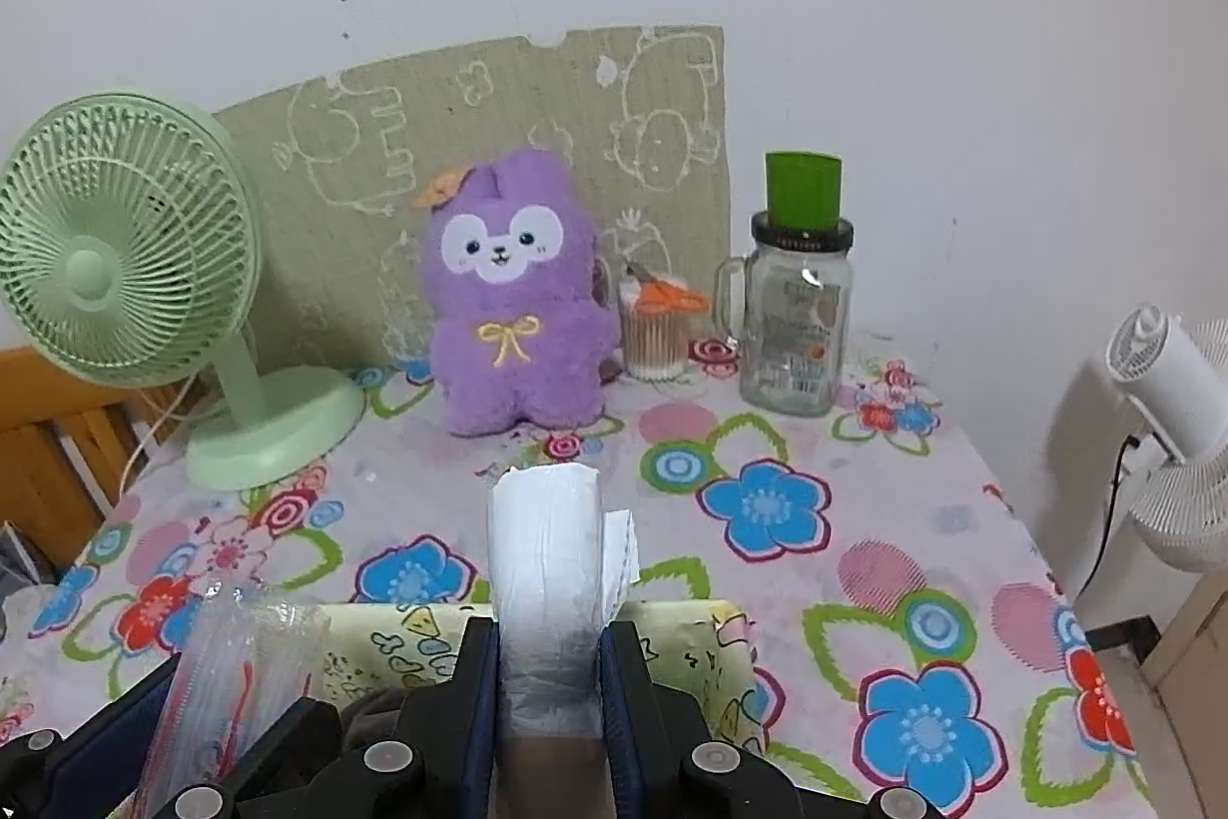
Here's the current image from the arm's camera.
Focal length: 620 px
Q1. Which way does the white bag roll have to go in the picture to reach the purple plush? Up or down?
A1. up

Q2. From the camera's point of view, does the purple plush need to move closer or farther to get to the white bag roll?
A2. closer

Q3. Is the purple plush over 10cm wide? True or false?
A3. true

